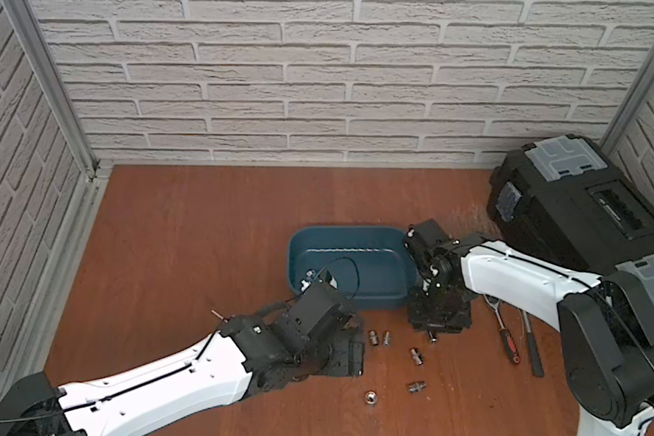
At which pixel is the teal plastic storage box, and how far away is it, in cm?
(380, 262), 107.8 cm
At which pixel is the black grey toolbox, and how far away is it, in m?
(558, 201), 0.948 m
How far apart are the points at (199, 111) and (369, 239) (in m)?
0.461
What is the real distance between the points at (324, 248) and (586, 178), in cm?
51.0
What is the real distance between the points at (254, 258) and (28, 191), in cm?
45.1
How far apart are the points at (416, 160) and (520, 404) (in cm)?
59.3
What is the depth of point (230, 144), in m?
1.230
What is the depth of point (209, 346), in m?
0.546
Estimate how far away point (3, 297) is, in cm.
94.1
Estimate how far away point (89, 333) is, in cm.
95.5
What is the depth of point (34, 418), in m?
0.473
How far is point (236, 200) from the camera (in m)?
1.171
